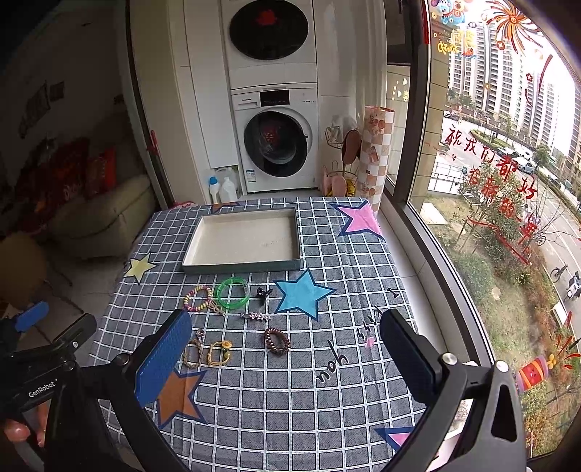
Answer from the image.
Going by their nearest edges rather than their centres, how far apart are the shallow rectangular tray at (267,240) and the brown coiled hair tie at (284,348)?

approx. 5.8 inches

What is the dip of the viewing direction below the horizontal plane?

approx. 42 degrees

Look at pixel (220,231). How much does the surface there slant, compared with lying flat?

approx. 1 degree

